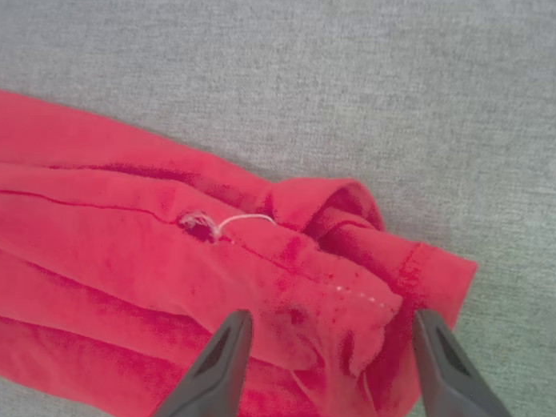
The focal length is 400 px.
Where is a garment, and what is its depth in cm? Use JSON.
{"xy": [39, 254], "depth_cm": 14.9}
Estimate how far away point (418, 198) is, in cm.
13.7
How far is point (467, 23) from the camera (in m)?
0.139
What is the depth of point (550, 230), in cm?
12.8
